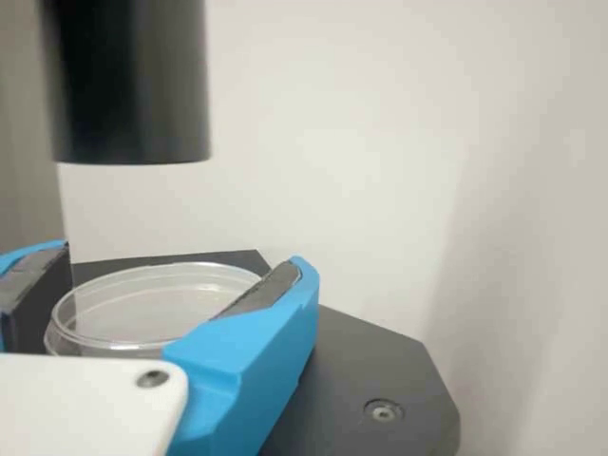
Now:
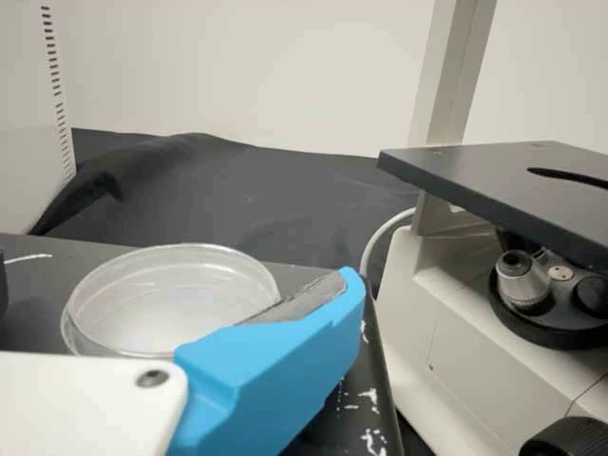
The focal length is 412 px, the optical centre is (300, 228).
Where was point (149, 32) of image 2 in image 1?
out of view
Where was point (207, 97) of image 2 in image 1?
out of view
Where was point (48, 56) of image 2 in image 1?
out of view
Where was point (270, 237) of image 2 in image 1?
out of view
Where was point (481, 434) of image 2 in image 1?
out of view
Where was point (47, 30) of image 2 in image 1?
out of view
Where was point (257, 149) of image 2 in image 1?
out of view
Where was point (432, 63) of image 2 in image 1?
out of view
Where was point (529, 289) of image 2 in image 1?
out of view
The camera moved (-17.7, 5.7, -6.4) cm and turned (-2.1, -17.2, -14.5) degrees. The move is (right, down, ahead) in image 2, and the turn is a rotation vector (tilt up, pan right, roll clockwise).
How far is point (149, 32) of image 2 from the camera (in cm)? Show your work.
In image 1: out of view, so can't triangulate
Estimated depth ≈ 94.7 cm
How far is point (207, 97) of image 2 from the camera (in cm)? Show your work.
In image 1: out of view, so can't triangulate
Estimated depth ≈ 98.8 cm
